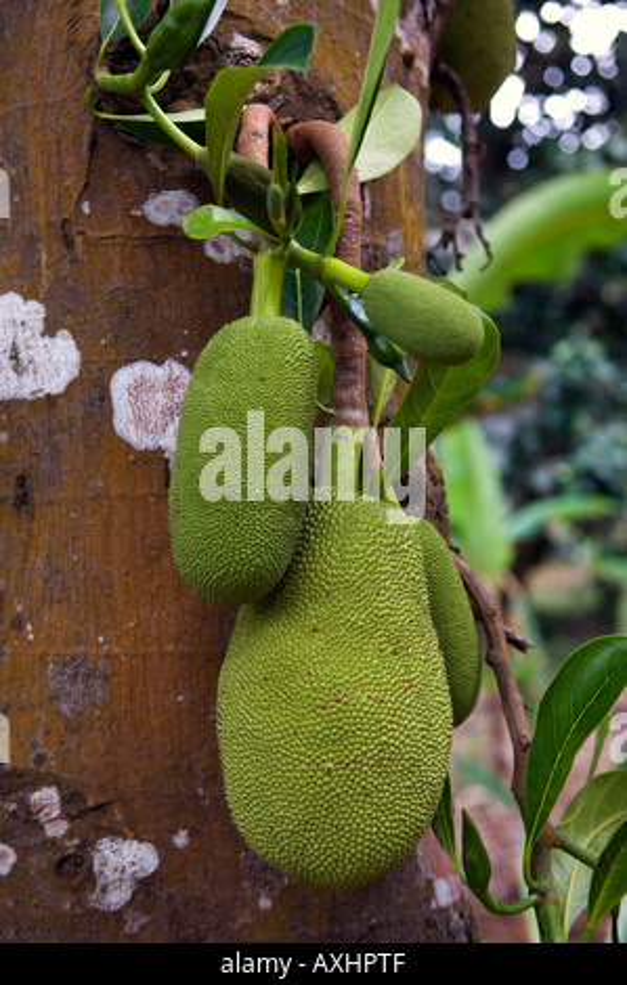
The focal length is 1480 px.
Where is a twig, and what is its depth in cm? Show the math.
Location: (347, 252)
Edges: (321, 120), (357, 426)
Apparent size = √((357 − 321)² + (426 − 120)²) = 308 px
Actual size ≈ 23.8 cm
Distance from the camera = focal length × actual size ÷ apparent size = 1480 × 23.8 ÷ 308 = 114.4 cm
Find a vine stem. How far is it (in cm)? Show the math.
Location: (521, 753)
Edges: (453, 552), (558, 942)
Apparent size = √((558 − 453)² + (942 − 552)²) = 404 px
Actual size ≈ 33.7 cm
Distance from the camera = focal length × actual size ÷ apparent size = 1480 × 33.7 ÷ 404 = 123.5 cm
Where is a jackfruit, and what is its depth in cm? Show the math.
Location: (338, 703)
Edges: (321, 883), (355, 501)
Apparent size = √((355 − 321)² + (883 − 501)²) = 384 px
Actual size ≈ 26.5 cm
Distance from the camera = focal length × actual size ÷ apparent size = 1480 × 26.5 ÷ 384 = 102.1 cm
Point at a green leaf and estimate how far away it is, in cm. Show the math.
Location: (240, 91)
Edges: (208, 174), (298, 24)
Apparent size = √((298 − 208)² + (174 − 24)²) = 175 px
Actual size ≈ 12.6 cm
Distance from the camera = focal length × actual size ÷ apparent size = 1480 × 12.6 ÷ 175 = 106.6 cm
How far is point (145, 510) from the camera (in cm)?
116.0
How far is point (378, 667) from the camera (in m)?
1.030
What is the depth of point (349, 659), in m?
1.026
